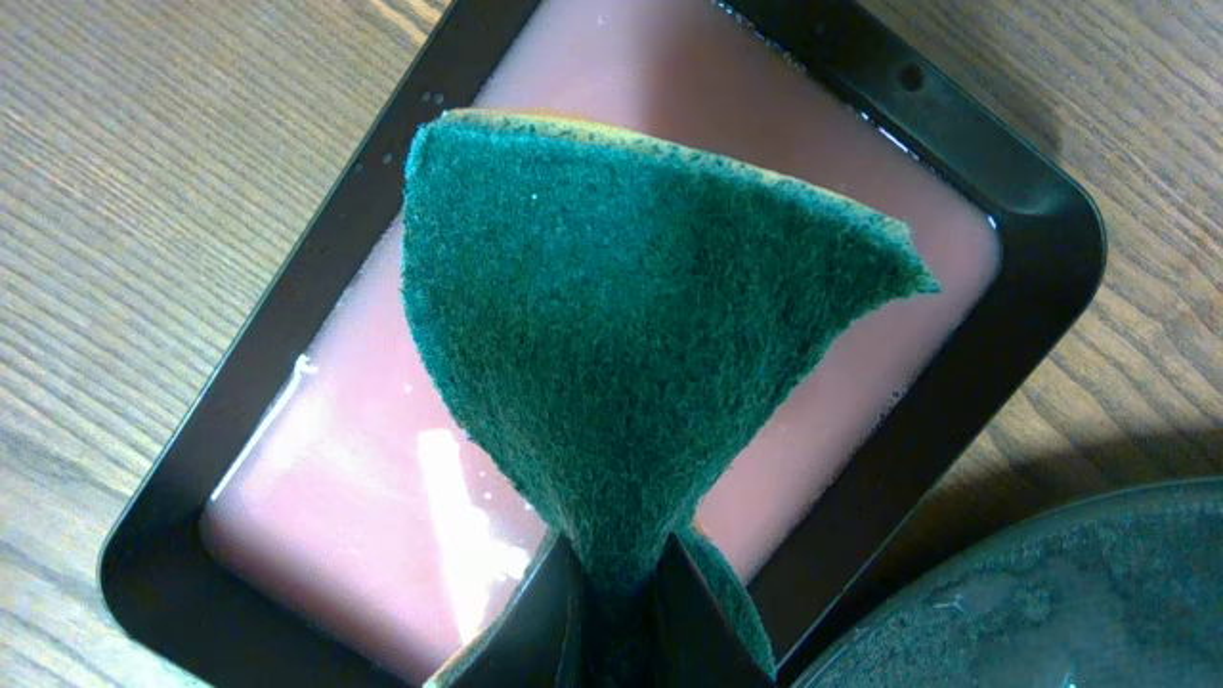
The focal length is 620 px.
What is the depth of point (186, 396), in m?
0.218
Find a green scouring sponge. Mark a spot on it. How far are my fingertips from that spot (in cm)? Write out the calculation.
Where the fingertips would meet: at (610, 564), depth ≈ 9.5 cm
Green scouring sponge: at (639, 276), depth ≈ 7.4 cm
Ahead = object depth - fingertip depth = 7.4 - 9.5 = -2.1 cm
Right of the fingertips ≈ 0.4 cm
Down from the fingertips ≈ -4.2 cm
Straight-line distance = sqrt(ahead^2 + right^2 + down^2) = sqrt((-2.1)^2 + 0.4^2 + (-4.2)^2) = 4.7 cm
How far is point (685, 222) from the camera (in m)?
0.074
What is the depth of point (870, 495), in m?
0.199
